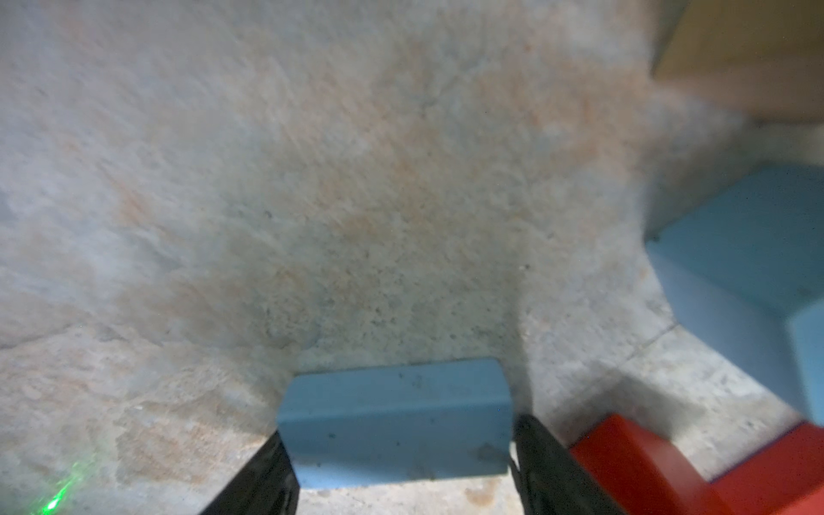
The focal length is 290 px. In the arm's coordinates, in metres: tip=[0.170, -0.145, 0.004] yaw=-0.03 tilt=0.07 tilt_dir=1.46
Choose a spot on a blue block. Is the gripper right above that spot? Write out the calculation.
Blue block: pixel (387, 424)
Where the gripper would land: (407, 425)
Offset right in the image: about -0.006 m
Offset up in the image: about 0.019 m
Image right, in the arm's axes = (cos(yaw), sin(yaw)) = (cos(-0.03), sin(-0.03)) = (1.000, -0.030)
Image up, in the arm's axes = (-sin(yaw), cos(yaw)) = (0.030, 1.000)
Move = offset right * image right + offset up * image up = -0.006 * (1.000, -0.030) + 0.019 * (0.030, 1.000) = (-0.005, 0.019) m
Goal = tip + move = (0.170, -0.145) + (-0.005, 0.019) = (0.165, -0.126) m
Distance to move = sqrt((-0.005)^2 + 0.019^2) = 0.01965 m
Lined up (within 0.02 m)? 0.01965 < 0.02, so yes
